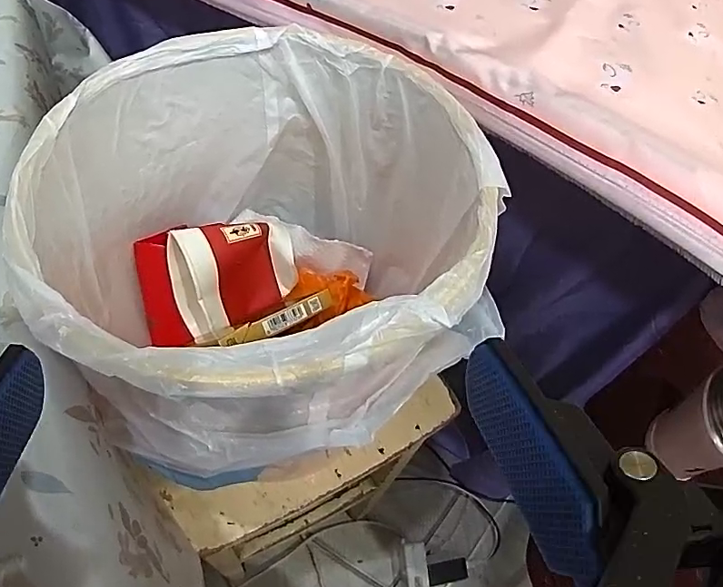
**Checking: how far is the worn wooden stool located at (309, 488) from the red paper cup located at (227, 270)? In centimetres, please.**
19.0 centimetres.

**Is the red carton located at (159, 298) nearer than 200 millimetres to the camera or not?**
Nope.

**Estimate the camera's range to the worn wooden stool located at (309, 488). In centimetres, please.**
43.4 centimetres.

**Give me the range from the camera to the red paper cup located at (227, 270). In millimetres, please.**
377 millimetres.

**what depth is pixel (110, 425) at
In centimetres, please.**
23.5 centimetres.

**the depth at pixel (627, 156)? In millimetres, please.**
270 millimetres.

